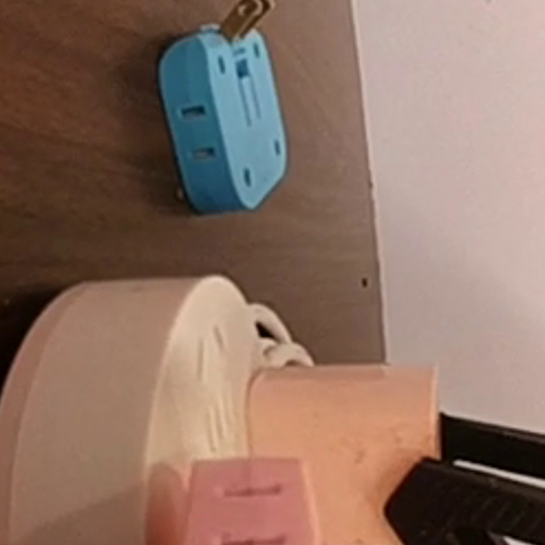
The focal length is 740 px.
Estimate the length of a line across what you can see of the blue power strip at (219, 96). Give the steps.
Real span ≈ 5.6 cm
Opposite edges: (205, 29), (244, 209)
Span in pixels = √((244 - 205)² + (209 - 29)²) = 184 px
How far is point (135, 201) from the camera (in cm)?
19.0
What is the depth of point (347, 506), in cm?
16.0
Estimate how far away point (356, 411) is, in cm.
16.0
